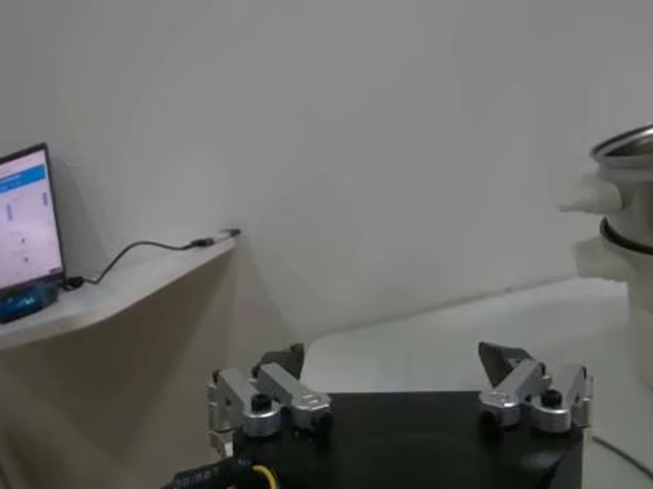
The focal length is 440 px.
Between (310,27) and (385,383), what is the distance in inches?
20.60

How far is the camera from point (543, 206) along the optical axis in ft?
2.10

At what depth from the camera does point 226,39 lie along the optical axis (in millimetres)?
698

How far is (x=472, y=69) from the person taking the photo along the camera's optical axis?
0.62 meters

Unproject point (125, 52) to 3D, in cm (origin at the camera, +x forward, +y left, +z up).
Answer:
(74.3, 32.3, 31.1)

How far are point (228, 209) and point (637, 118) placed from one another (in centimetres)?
64.8

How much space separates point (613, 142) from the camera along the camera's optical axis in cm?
40.2

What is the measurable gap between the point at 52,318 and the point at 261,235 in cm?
34.4

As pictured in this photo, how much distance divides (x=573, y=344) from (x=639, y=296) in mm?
162

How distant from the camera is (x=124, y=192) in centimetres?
80.5

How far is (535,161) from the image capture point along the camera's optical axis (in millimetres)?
627

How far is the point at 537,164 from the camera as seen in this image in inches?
24.72

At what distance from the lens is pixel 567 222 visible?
2.090 feet

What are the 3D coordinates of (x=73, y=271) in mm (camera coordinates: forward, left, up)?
(866, 471, -51)

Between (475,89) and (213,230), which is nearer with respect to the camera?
(475,89)

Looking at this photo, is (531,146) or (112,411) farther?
(112,411)

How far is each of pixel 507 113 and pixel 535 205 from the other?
145 millimetres

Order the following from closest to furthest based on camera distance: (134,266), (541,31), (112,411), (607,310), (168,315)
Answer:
(607,310) → (541,31) → (134,266) → (168,315) → (112,411)

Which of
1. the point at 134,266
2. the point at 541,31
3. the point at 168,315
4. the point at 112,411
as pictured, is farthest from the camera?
the point at 112,411

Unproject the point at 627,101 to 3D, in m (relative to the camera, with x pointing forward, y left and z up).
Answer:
(0.578, -0.427, 0.203)

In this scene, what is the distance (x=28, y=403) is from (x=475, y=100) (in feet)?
3.49

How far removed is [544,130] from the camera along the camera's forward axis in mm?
614

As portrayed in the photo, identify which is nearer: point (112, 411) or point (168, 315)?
point (168, 315)
